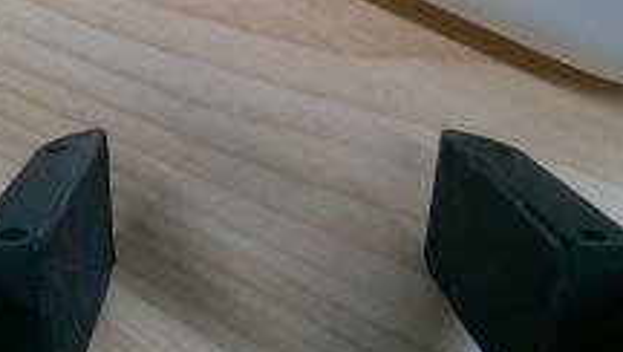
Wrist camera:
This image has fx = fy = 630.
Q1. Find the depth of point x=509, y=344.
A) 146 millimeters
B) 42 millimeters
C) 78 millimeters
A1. C) 78 millimeters

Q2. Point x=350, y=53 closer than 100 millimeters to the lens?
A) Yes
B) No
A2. B) No

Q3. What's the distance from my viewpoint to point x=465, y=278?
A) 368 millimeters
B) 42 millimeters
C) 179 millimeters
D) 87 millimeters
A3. D) 87 millimeters

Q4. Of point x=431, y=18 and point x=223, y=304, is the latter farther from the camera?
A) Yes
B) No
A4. B) No

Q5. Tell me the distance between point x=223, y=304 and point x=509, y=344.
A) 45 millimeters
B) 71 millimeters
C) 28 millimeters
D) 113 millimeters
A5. A) 45 millimeters

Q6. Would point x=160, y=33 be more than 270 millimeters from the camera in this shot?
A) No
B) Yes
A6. A) No

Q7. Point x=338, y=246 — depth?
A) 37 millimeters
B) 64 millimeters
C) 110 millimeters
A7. C) 110 millimeters

